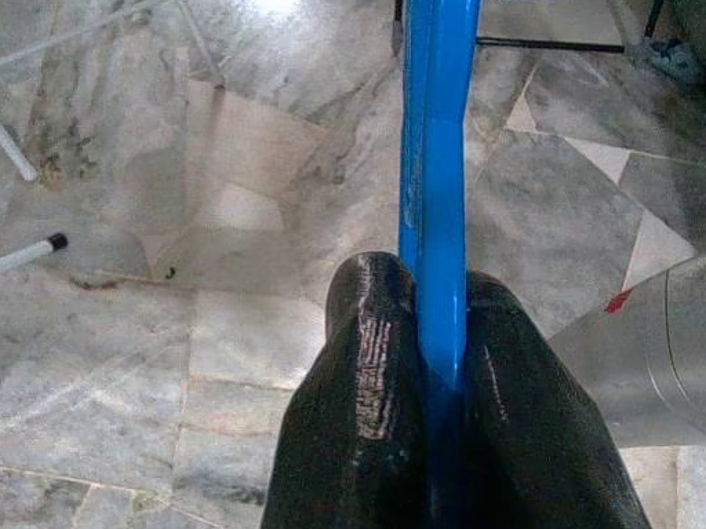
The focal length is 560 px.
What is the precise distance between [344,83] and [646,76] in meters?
0.675

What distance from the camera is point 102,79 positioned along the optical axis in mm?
1189

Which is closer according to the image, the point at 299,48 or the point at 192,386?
the point at 192,386

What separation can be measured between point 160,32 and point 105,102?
246 millimetres

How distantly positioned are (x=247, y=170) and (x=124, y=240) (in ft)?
0.816

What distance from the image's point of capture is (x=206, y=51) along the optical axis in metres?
1.152

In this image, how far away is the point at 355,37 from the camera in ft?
4.192

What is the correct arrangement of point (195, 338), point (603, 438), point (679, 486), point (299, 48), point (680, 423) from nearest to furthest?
point (603, 438) < point (680, 423) < point (679, 486) < point (195, 338) < point (299, 48)

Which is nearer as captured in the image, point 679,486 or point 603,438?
point 603,438

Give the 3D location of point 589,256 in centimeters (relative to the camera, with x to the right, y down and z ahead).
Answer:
(41.2, -1.3, 95.1)

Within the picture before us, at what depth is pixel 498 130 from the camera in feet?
3.669

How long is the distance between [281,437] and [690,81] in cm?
141.1

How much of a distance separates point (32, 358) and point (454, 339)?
94.4 centimetres

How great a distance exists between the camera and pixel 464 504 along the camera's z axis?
2.56 inches

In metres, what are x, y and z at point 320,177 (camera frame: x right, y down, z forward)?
(-0.059, -0.164, 1.047)

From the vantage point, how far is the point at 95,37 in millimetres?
1263

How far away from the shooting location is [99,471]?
78.2 centimetres

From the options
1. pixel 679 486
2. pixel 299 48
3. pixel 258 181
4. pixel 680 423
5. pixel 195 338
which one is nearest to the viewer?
pixel 680 423

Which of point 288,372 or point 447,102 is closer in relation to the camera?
point 447,102

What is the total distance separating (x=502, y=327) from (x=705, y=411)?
11.04 inches

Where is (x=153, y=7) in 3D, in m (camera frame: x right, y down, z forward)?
(-0.467, -0.605, 1.329)

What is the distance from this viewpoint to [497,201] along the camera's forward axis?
3.334 ft

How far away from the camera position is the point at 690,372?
0.922 feet
